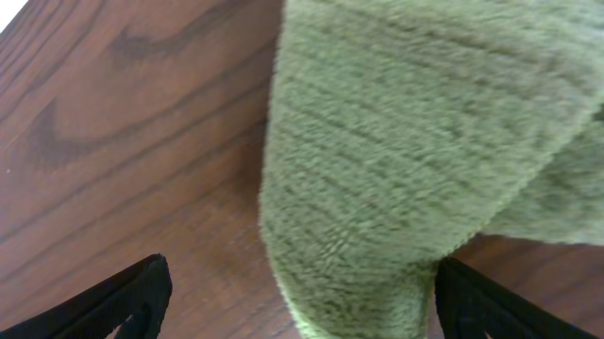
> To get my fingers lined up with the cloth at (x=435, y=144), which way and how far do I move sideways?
Right 3.6 cm.
